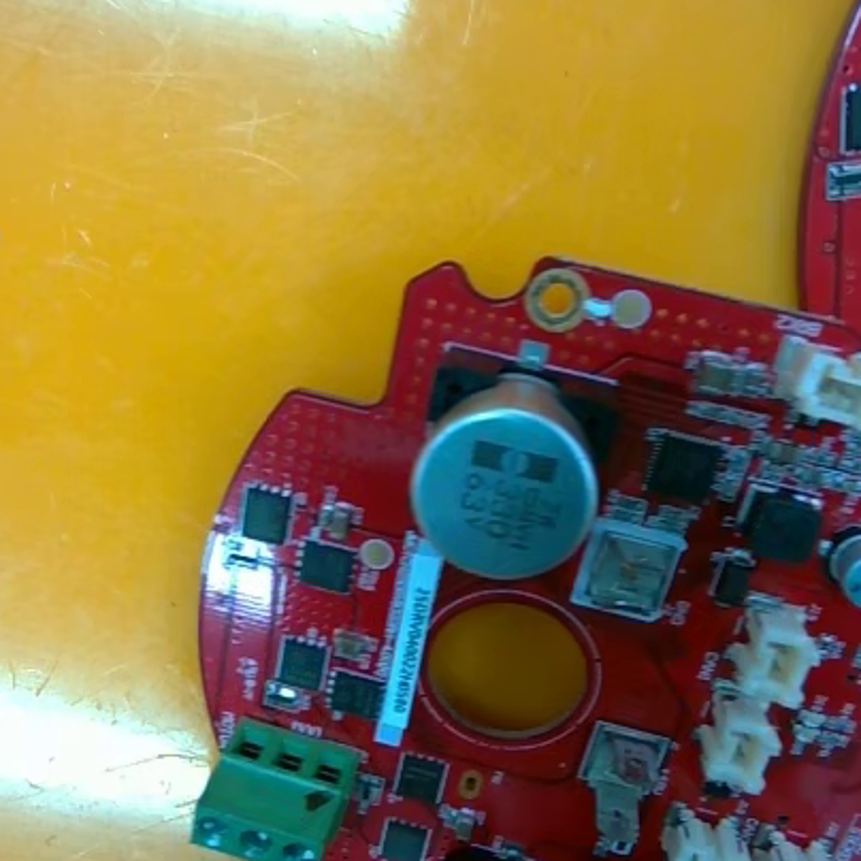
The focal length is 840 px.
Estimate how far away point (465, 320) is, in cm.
8.8
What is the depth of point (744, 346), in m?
0.087
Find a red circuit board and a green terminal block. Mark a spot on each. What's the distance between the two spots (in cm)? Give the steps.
Red circuit board: at (842, 785), depth ≈ 10.1 cm
Green terminal block: at (261, 793), depth ≈ 9.9 cm
Difference across the image ≈ 7.0 cm
Depth difference = 10.1 - 9.9 = 0.2 cm
Total distance = sqrt(difference across the image^2 + depth difference^2) = sqrt(7.0^2 + 0.2^2) = 7.0 cm
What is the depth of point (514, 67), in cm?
8.6
